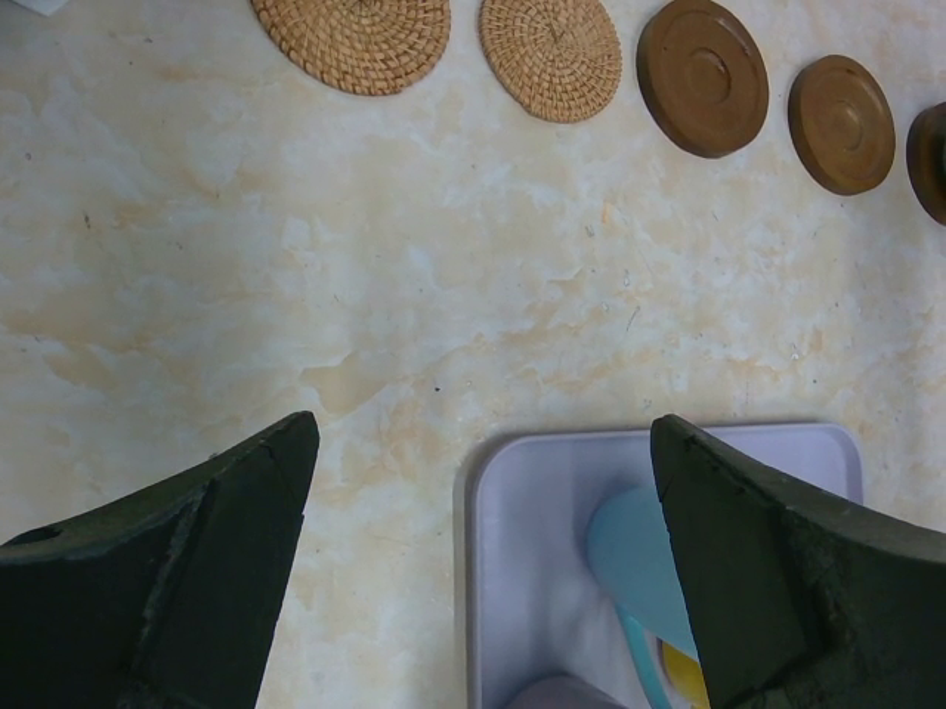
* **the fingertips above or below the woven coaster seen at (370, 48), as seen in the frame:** Below.
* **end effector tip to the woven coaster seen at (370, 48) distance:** 9.9 inches.
